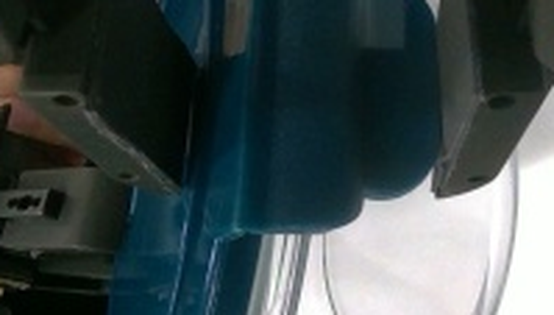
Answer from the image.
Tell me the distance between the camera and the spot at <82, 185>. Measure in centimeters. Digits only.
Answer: 18.2
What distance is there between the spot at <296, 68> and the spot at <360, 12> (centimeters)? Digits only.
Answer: 1.8
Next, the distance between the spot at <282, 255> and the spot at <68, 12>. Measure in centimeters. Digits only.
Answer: 5.0
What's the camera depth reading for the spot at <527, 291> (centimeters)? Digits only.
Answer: 23.4
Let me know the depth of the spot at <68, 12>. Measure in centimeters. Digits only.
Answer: 8.2
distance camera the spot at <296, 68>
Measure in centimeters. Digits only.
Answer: 9.8
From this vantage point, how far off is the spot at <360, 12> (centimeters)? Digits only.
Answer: 10.6
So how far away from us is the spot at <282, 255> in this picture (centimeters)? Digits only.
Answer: 10.3
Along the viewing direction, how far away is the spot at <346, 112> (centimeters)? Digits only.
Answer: 9.8
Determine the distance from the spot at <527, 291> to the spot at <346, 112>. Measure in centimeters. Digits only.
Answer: 17.3
